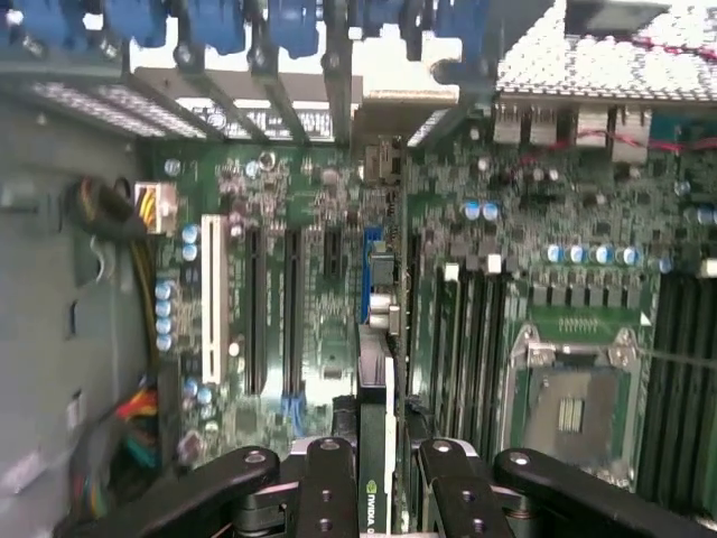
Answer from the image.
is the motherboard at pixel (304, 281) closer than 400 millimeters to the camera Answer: Yes
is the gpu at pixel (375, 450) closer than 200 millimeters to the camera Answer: Yes
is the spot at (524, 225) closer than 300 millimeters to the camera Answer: Yes
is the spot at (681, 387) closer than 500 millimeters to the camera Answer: Yes
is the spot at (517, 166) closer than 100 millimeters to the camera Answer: No
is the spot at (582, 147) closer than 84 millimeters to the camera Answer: No
